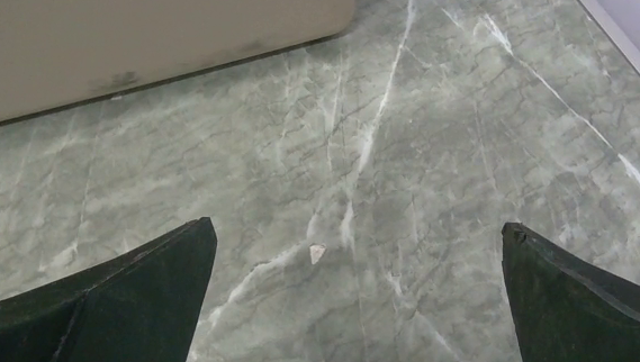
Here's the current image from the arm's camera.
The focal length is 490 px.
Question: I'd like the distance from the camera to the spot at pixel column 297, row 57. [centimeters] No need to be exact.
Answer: 27cm from the camera.

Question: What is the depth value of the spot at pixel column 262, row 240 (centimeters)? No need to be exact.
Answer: 22cm from the camera.

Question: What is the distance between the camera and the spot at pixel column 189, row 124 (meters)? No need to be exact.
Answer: 0.25m or so.

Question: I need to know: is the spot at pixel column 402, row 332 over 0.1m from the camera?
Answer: Yes

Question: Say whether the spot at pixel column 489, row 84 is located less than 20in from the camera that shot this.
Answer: Yes

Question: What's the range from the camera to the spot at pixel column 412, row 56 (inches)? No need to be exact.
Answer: Estimated at 10in.

